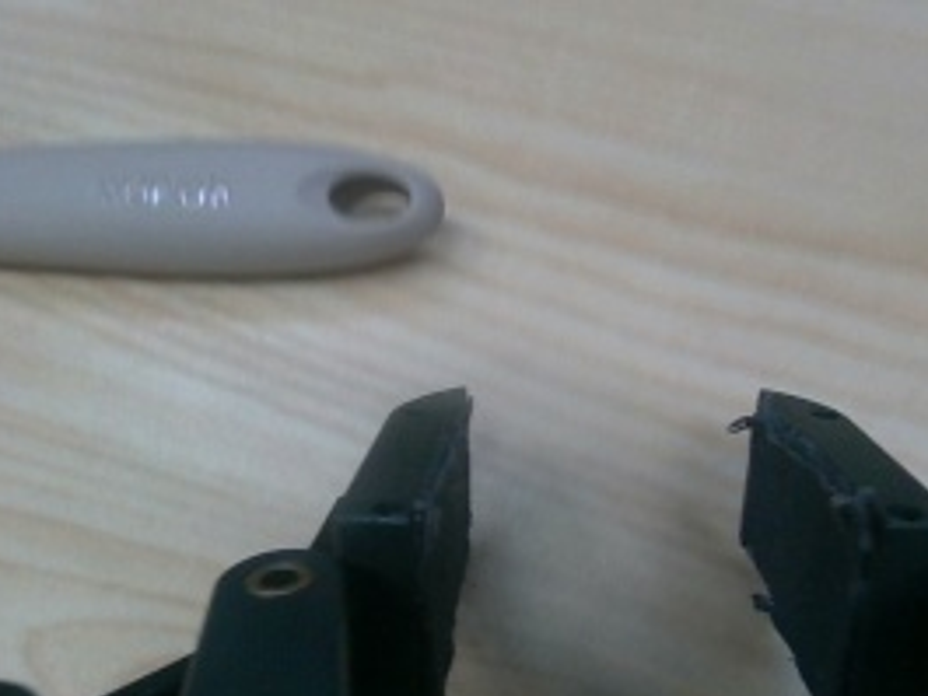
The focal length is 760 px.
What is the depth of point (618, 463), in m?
0.120
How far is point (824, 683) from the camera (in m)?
0.076
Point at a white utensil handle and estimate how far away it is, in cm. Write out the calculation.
Location: (152, 208)
Endpoints: (117, 145), (117, 271)
Apparent span = 271 - 145 = 126 px
Physical span: about 2.2 cm
Depth = focal length * physical span / apparent span = 760 * 2.2 / 126 = 13.3 cm
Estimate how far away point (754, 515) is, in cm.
10.7
